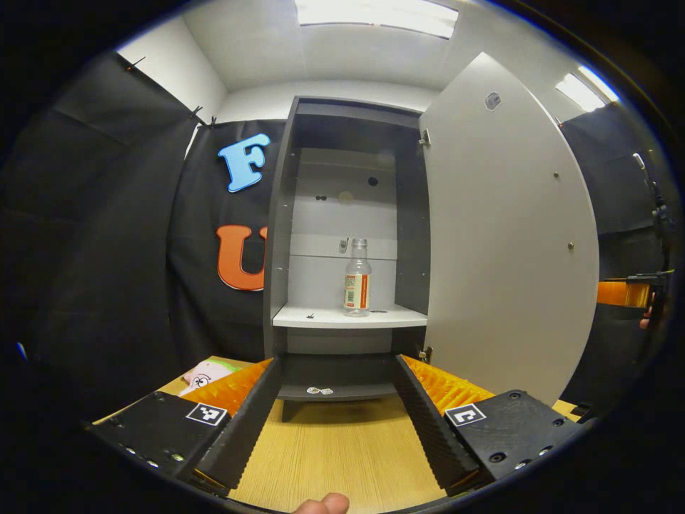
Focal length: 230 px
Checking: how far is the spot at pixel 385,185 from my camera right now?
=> 76.4 cm.
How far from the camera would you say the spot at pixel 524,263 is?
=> 22.9 cm.
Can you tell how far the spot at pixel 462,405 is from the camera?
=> 7.4 cm.
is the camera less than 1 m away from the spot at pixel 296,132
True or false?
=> True.
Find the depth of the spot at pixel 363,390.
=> 41.0 cm.
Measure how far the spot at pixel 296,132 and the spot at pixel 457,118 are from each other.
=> 43.7 cm.
